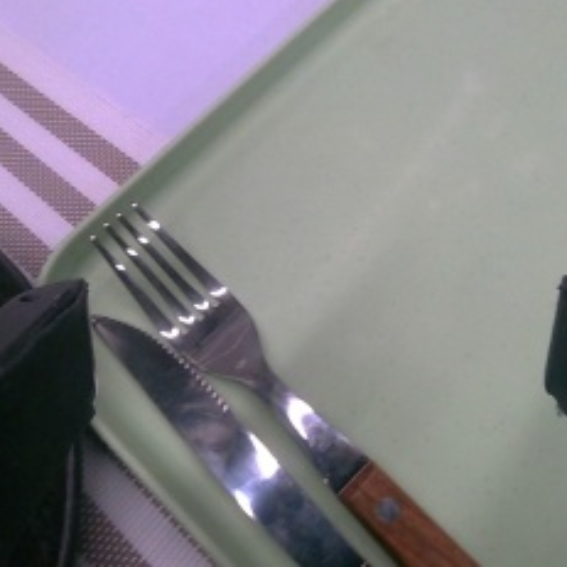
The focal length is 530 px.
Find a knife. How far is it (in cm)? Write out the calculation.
Position in the image: (241, 462)
Opposite edges: (204, 461), (244, 428)
Size in the image = √((244 − 204)² + (461 − 428)²) = 52 px
Physical size ≈ 1.4 cm
Distance = focal length × physical size ÷ size in the image = 530 × 1.4 ÷ 52 = 14.3 cm
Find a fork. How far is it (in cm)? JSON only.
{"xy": [204, 325], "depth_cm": 16.9}
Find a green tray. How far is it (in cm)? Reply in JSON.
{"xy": [497, 136], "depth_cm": 18.7}
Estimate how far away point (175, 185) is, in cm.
19.0
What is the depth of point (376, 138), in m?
0.192
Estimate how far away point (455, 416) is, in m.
0.149
